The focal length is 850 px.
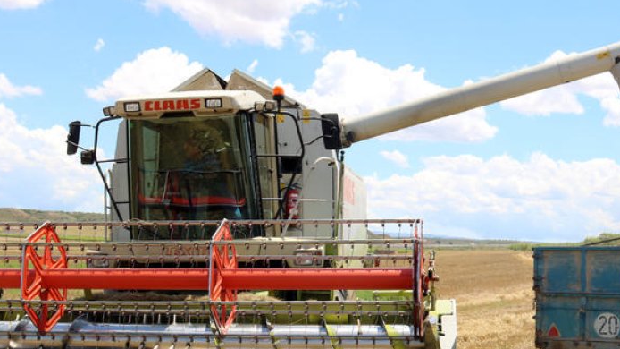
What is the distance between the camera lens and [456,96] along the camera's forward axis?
993cm

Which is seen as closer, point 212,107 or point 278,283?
point 278,283

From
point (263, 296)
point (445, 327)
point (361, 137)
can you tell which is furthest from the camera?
point (361, 137)

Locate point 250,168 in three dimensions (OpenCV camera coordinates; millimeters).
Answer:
(-563, -53, 8190)

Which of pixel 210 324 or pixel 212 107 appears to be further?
pixel 212 107

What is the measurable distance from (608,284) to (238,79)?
16.2 ft

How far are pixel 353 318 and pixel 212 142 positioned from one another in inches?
101

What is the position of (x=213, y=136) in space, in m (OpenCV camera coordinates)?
(-0.92, -0.36, 8.26)

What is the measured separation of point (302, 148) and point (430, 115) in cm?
240

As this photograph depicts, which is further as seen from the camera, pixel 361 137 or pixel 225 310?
pixel 361 137

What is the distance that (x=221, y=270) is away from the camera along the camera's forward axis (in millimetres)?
6355

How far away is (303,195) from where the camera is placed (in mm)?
8936

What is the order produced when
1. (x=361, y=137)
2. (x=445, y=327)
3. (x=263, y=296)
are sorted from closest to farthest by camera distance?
(x=445, y=327), (x=263, y=296), (x=361, y=137)

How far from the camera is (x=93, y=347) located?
6.48 m

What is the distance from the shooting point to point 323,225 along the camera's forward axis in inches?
348

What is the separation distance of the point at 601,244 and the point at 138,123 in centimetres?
466

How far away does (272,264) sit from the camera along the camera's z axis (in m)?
7.70

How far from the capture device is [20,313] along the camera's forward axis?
6.95 m

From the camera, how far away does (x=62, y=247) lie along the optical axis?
7.29 meters

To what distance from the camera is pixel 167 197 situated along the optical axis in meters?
8.34

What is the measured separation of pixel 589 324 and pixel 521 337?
4987 mm

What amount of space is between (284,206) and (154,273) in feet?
7.09

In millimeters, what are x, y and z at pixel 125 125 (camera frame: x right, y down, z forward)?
(-1828, -480, 8626)
